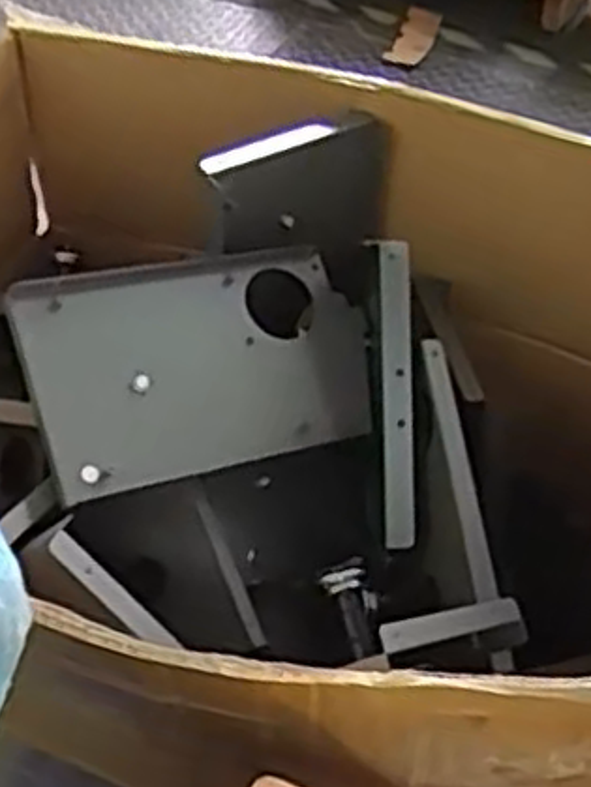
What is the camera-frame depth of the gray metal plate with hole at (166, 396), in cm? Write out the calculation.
Opposite edges: (29, 399), (362, 318)
True size across the view ≈ 22.7 cm
Size in pixels = sqrt((362 - 29)^2 + (399 - 318)^2) = 343 px
Focal length ≈ 1170 px
Depth = focal length * true size / size in pixels = 1170 * 22.7 / 343 = 77.4 cm
